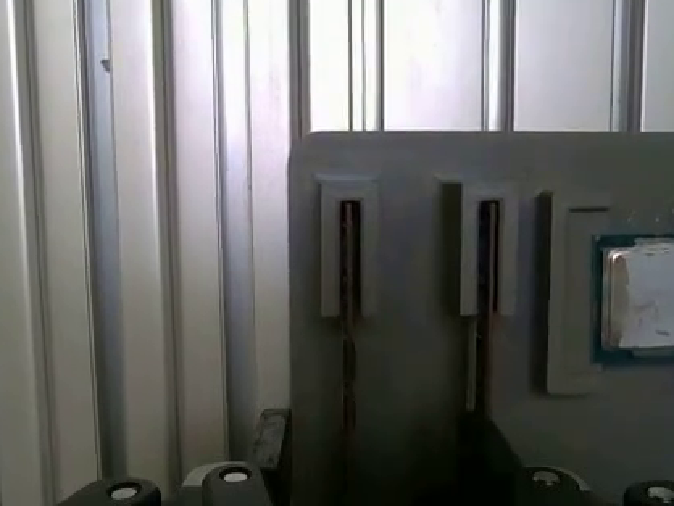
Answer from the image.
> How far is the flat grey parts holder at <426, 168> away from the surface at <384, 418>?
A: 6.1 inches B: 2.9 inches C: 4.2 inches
B
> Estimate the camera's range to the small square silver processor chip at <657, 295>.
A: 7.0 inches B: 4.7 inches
A
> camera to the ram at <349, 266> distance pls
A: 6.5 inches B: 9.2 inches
A
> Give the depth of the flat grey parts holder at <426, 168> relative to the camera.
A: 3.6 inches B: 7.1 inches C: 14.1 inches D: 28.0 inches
B
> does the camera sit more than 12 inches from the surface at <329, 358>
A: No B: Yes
A
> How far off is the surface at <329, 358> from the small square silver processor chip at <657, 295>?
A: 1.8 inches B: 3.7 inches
B
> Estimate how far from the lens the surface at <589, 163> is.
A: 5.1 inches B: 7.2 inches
B
